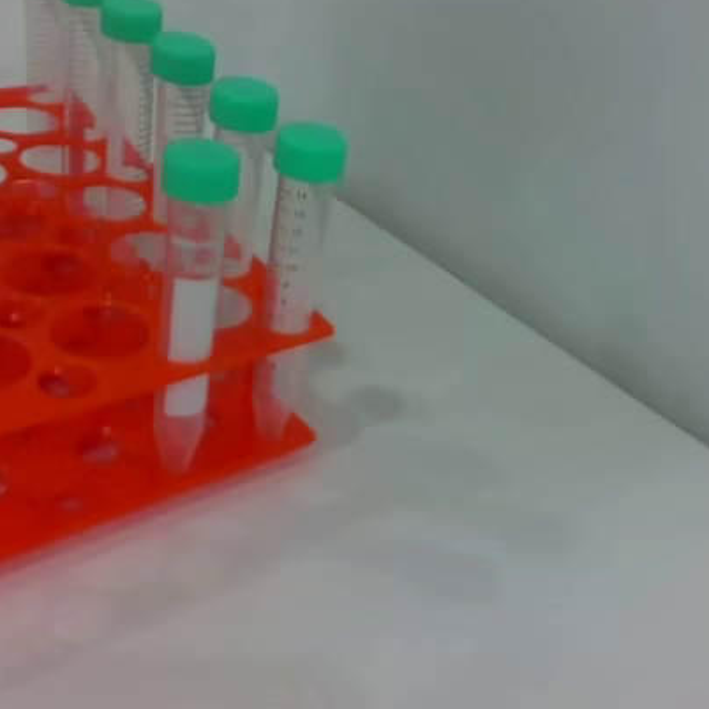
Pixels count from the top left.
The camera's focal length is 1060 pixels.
<question>Give the 3D distance separating the test tube located at (200, 166) and the green cap located at (242, 104). No need to be exact. Reply in plain English.</question>
<answer>The segment joining the test tube located at (200, 166) and the green cap located at (242, 104) has a length of 48 mm.</answer>
<question>From this photo, how wide is the green cap located at (242, 104)? No need to be exact. Reply in plain English.</question>
<answer>Edge to edge, the green cap located at (242, 104) spans 20 mm.</answer>
<question>distance camera the green cap located at (242, 104)
No need to be exact. Reply in plain English.</question>
<answer>The depth of the green cap located at (242, 104) is 325 mm.</answer>
